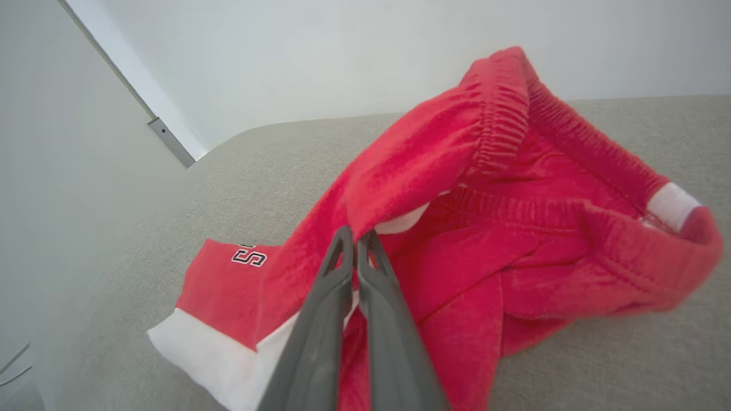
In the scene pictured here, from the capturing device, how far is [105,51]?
0.885 m

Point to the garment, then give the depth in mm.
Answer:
[513, 256], 146 mm

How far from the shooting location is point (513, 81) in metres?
0.123

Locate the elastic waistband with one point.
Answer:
(502, 113)

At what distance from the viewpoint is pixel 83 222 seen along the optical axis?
33.07 inches

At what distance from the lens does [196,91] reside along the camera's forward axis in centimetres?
84.4

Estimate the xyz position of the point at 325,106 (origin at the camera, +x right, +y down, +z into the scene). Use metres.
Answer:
(-0.096, -0.281, 0.653)

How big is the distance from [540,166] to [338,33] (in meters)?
0.513

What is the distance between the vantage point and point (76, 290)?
35.3 cm

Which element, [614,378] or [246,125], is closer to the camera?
[614,378]

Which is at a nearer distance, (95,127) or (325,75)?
(325,75)

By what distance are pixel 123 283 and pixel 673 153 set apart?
1.686ft

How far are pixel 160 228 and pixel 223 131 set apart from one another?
0.666m

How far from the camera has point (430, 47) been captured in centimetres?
46.6

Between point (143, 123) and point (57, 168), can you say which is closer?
point (57, 168)

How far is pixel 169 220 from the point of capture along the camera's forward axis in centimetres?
38.0

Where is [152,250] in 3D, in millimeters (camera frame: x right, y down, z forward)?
(-259, 28, 335)

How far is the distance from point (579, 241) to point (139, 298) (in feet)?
1.212

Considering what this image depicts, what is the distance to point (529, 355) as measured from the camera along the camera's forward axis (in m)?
0.130
